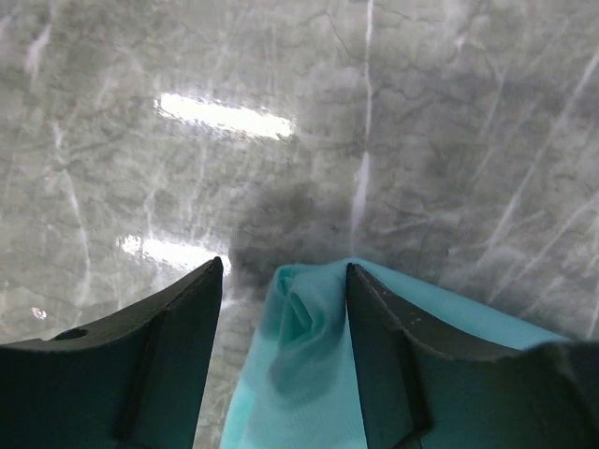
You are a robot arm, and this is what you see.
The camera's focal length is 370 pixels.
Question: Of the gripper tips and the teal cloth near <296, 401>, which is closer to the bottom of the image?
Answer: the teal cloth near <296, 401>

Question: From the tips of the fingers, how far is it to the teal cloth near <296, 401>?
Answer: about 6.0 centimetres

